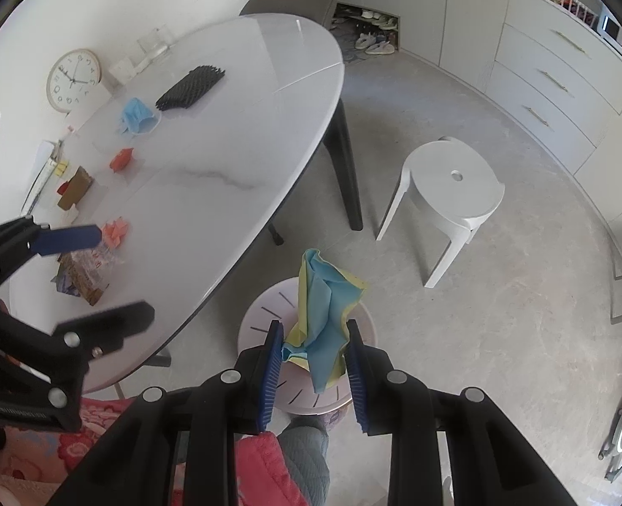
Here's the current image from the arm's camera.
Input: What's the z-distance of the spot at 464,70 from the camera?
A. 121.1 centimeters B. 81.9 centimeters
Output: A
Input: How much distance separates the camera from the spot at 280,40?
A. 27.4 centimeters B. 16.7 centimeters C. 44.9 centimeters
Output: C
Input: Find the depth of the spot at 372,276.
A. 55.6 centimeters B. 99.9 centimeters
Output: B
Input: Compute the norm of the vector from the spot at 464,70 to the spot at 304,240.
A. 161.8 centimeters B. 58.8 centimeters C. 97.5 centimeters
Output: A
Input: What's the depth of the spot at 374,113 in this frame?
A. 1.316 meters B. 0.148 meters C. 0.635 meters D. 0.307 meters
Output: A
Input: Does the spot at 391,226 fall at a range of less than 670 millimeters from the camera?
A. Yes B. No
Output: B
